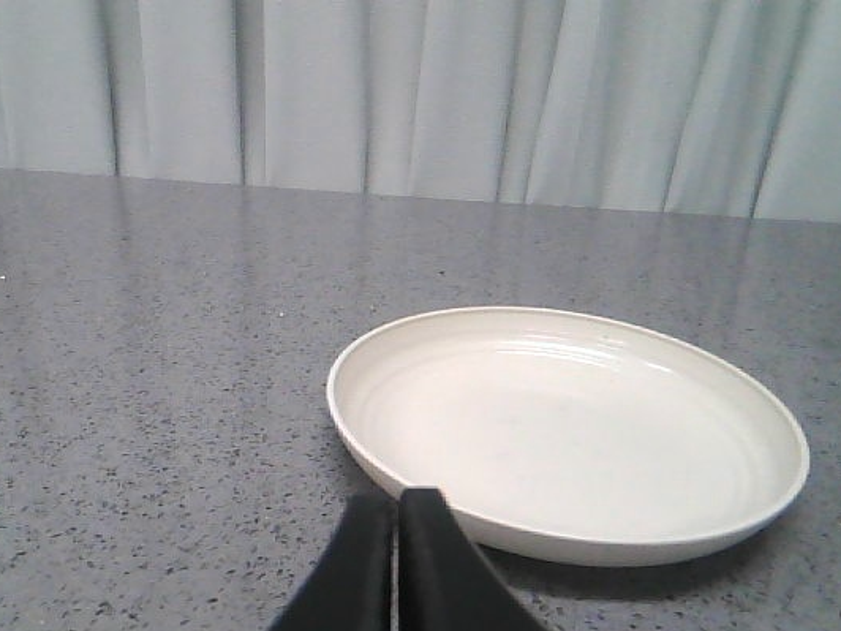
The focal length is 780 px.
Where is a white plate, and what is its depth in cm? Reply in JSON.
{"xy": [582, 438], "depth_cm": 34.6}
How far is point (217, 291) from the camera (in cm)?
50.8
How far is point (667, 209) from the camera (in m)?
0.76
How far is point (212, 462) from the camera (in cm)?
32.8
